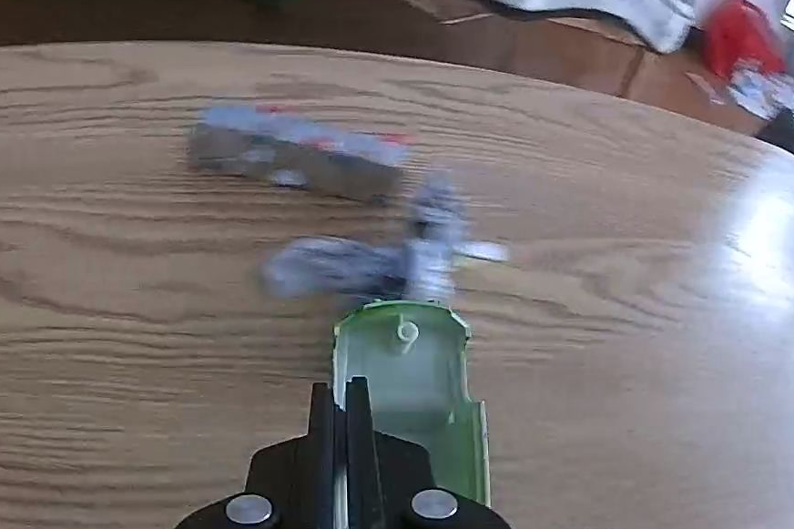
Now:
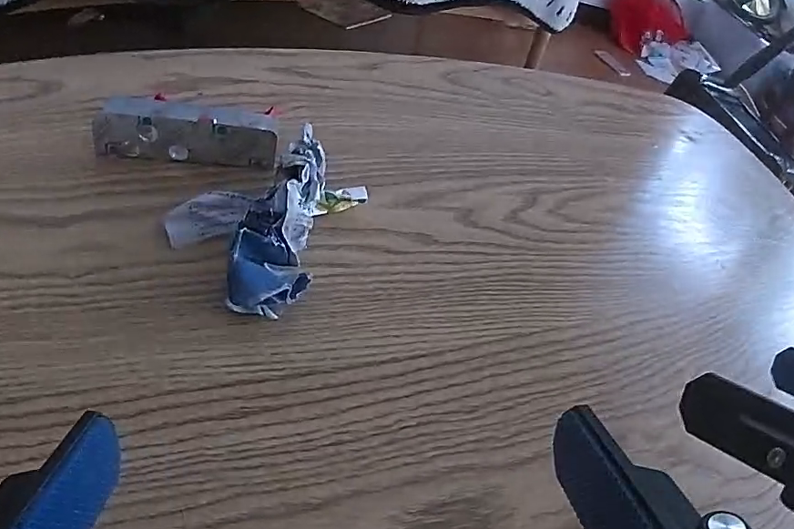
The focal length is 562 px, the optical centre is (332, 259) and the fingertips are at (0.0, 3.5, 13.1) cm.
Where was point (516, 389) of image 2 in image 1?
[633, 493]
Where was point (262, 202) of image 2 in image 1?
[391, 262]
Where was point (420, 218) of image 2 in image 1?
[547, 283]
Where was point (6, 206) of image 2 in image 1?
[84, 220]
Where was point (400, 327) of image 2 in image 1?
[520, 415]
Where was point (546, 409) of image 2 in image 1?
[659, 515]
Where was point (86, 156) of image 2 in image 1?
[177, 166]
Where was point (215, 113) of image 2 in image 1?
[335, 136]
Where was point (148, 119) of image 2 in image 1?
[261, 138]
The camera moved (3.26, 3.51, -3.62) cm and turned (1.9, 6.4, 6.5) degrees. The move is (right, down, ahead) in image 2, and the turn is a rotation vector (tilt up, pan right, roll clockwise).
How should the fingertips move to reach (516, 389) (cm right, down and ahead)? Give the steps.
Same point in image 1: (633, 493)
Lens distortion: too large to triangulate
Depth by eye ~ 26.0 cm
Right of the camera ~ 9.1 cm
Down from the camera ~ 6.4 cm
From the fingertips = (right, down, depth) - fingertips = (9.1, 6.4, 26.0) - (0.0, 3.5, 13.1) = (9.1, 2.9, 12.9) cm
If I closed now, would that point be between the fingertips? no
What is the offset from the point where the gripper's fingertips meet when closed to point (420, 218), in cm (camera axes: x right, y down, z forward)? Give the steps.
Same point in image 1: (547, 283)
Lens distortion: too large to triangulate
Depth by eye ~ 33.3 cm
Right of the camera = (x - centre x) * depth / focal length = (420 - 332) * 33.3 / 562 = 5.2 cm
Down from the camera = (y - centre y) * depth / focal length = (218 - 259) * 33.3 / 562 = -2.4 cm
From the fingertips = (right, down, depth) - fingertips = (5.2, -2.4, 33.3) - (0.0, 3.5, 13.1) = (5.2, -5.9, 20.2) cm
If I closed now, would that point be between the fingertips? no
